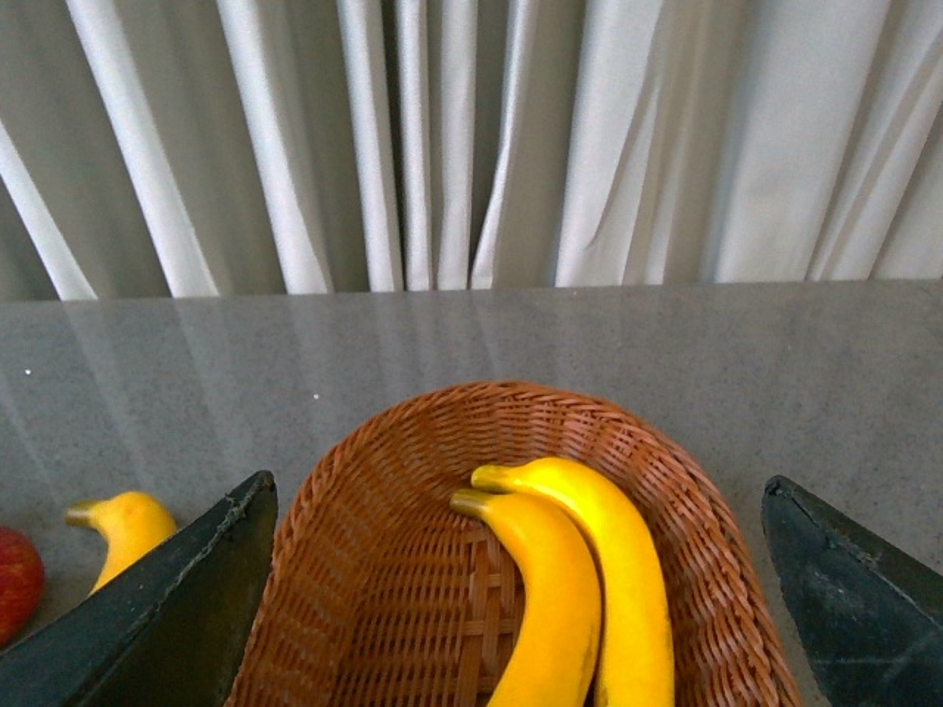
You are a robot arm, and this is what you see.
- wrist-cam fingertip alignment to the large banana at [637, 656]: 6.5cm right, then 17.2cm down
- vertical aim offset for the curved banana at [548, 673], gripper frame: 16.8cm down
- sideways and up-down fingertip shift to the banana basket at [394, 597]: 5.2cm left, then 21.4cm down
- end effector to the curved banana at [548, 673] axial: 7.1cm
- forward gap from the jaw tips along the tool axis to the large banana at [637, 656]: 8.2cm
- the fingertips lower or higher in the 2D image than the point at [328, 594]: higher
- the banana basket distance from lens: 33.3cm
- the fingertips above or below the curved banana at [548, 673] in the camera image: above
